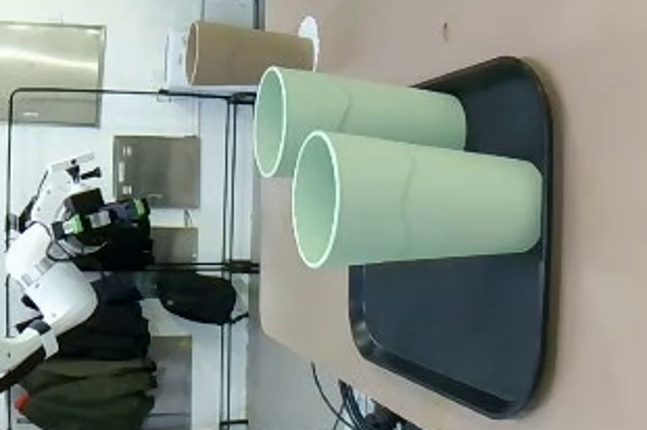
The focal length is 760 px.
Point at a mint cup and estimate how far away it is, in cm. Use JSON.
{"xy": [374, 199], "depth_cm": 44.4}
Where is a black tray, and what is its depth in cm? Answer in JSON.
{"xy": [458, 324], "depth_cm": 61.3}
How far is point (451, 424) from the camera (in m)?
0.616
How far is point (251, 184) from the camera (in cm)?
449.6
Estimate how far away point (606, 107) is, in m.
0.433
